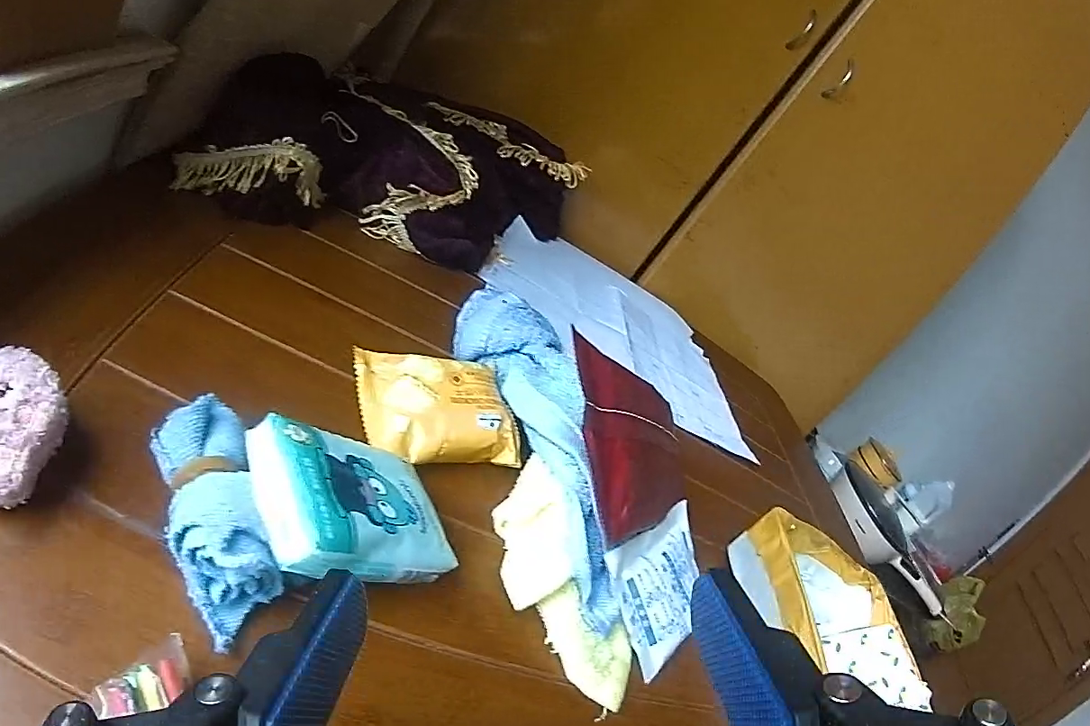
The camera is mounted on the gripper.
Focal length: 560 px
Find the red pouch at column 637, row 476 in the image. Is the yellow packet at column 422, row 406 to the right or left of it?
Left

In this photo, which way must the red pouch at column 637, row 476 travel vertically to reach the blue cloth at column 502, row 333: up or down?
Up

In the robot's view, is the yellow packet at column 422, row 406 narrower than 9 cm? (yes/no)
Yes

